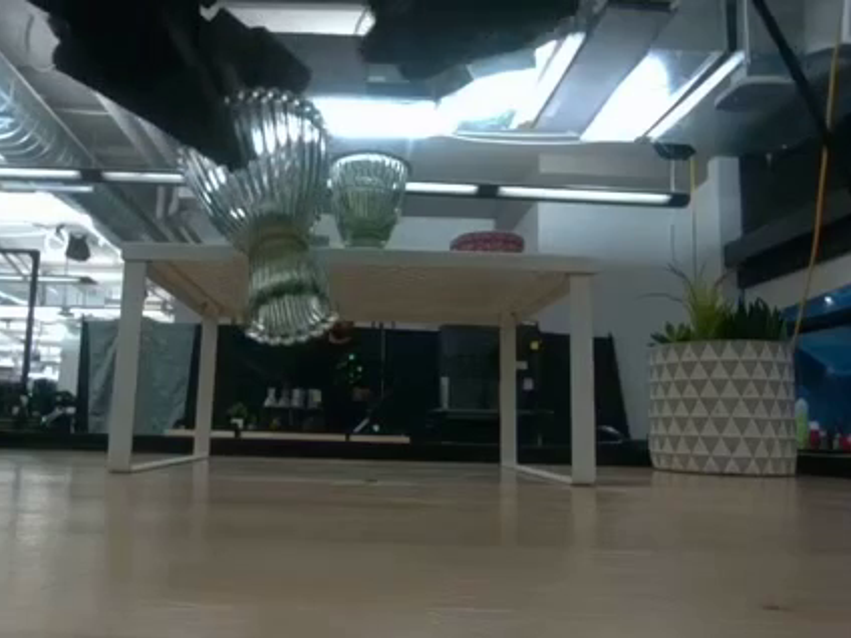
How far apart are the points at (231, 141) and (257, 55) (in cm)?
11.5
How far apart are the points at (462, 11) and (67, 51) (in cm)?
15.9
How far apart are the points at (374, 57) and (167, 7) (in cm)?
9.1
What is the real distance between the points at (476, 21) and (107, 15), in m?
0.148
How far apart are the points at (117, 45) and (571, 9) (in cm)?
18.9
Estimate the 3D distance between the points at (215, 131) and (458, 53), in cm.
14.1
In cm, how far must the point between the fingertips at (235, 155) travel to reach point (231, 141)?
0.8
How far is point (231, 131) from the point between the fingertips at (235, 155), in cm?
0.9
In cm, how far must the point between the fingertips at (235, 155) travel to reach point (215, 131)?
1.2
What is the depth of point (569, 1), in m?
0.277
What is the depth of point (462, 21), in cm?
27.4
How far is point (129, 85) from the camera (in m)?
0.260
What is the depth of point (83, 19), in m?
0.247
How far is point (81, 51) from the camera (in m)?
0.256
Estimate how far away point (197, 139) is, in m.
0.256
